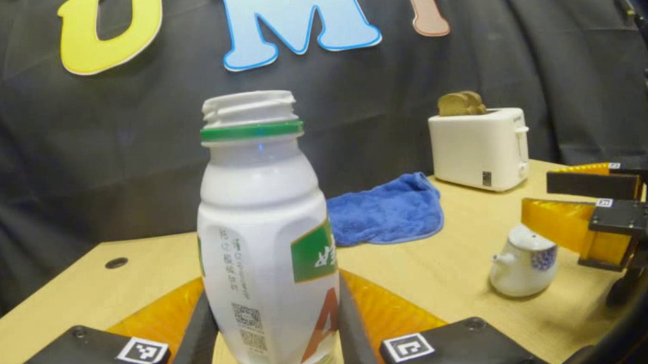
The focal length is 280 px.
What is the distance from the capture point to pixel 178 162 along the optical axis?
0.53 meters

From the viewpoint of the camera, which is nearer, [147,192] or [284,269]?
[284,269]

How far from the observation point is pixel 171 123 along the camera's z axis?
0.50m

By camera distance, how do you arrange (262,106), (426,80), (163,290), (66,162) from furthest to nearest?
(426,80) → (66,162) → (163,290) → (262,106)

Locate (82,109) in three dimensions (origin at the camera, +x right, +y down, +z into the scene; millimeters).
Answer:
(-548, -179, 429)

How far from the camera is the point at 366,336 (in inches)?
3.37

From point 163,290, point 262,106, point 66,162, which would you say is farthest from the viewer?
point 66,162

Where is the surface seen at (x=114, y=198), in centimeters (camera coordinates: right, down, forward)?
(-48.2, 6.0, 50.6)

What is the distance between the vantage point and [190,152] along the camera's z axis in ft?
1.74

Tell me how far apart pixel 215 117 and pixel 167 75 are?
21.27 inches

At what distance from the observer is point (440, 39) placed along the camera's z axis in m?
0.64

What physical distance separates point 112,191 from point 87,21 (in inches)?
20.05

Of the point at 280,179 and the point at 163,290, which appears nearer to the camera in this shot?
the point at 280,179

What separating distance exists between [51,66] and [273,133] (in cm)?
77.3

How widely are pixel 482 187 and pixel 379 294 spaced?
1.650 ft

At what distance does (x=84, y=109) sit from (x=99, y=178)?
19.3 cm

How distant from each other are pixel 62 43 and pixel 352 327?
2.749 ft

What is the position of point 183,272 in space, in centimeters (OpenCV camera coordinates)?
(-23.8, 19.1, 41.7)

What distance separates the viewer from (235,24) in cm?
48.4

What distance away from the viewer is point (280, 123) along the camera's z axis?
0.279ft

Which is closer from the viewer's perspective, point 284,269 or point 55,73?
point 284,269

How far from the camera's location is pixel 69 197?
466mm

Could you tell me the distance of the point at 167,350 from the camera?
6.4cm
